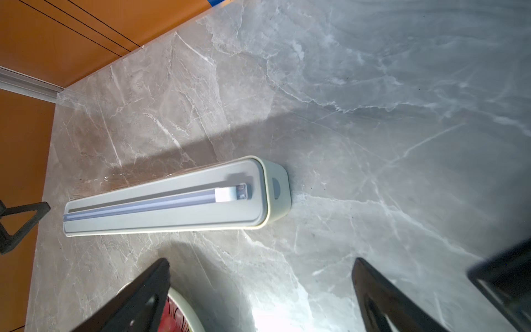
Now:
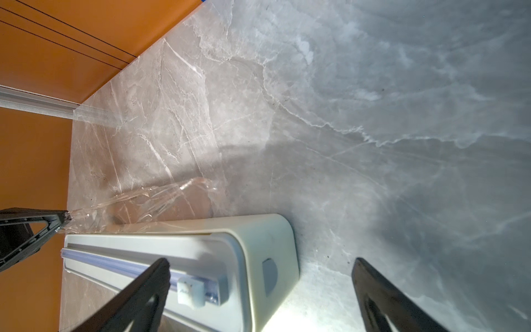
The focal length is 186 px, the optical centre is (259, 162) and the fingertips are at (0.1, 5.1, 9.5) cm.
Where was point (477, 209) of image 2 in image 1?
[395, 145]
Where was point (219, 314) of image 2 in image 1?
[244, 209]
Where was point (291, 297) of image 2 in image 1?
[286, 220]
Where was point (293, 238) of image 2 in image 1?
[288, 179]
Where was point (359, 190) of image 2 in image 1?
[332, 141]
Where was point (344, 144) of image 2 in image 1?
[323, 113]
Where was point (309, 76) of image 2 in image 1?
[301, 68]
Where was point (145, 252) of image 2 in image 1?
[175, 188]
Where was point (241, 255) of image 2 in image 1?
[261, 169]
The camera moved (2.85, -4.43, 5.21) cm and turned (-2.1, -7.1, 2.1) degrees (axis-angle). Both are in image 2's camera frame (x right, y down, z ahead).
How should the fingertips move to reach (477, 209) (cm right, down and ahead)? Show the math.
Same point in image 1: (395, 145)
Lens distortion: small
With the camera's turn undone = (395, 145) rotated by (2.1, 7.1, -2.1) degrees = (434, 130)
Shift in y = 130 − 209 = -79 px
Pixels from centre = 130 − 162 = -32 px
Depth = (focal length × move down − pixels from centre × move ahead) ÷ shift = (186 × (-4.43) − (-32) × 5.21) ÷ (-79) = (-823.98 − (-166.72)) ÷ (-79) = -657.26 ÷ (-79) = 8.3 cm
Right of the camera = (x − centre x) × depth ÷ focal length = (477 − 259) × 8.3 ÷ 186 = 9.7 cm
Down from the camera = (y − centre y) × depth ÷ focal length = (209 − 162) × 8.3 ÷ 186 = 2.1 cm
From the fingertips = (right, down, depth) − fingertips = (9.7, 2.1, 8.3) − (0.1, 5.1, 9.5) = (9.6, -3.0, -1.2) cm
If I closed now, would that point be between the fingertips? no
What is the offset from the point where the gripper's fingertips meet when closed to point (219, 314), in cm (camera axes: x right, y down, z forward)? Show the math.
Same point in image 1: (244, 209)
Lens distortion: small
With the camera's turn undone = (244, 209) rotated by (2.1, 7.1, -2.1) degrees = (269, 202)
Shift in y = 202 − 314 = -112 px
Pixels from centre = 202 − 162 = 40 px
Depth = (focal length × move down − pixels from centre × move ahead) ÷ shift = (186 × (-4.43) − 40 × 5.21) ÷ (-112) = (-823.98 − 208.4) ÷ (-112) = -1032.38 ÷ (-112) = 9.2 cm
Right of the camera ≈ -2.0 cm
Down from the camera ≈ 7.0 cm
From the fingertips = (right, down, depth) − fingertips = (-2.0, 7.0, 9.2) − (0.1, 5.1, 9.5) = (-2.1, 1.9, -0.3) cm
If I closed now, would that point be between the fingertips? maybe
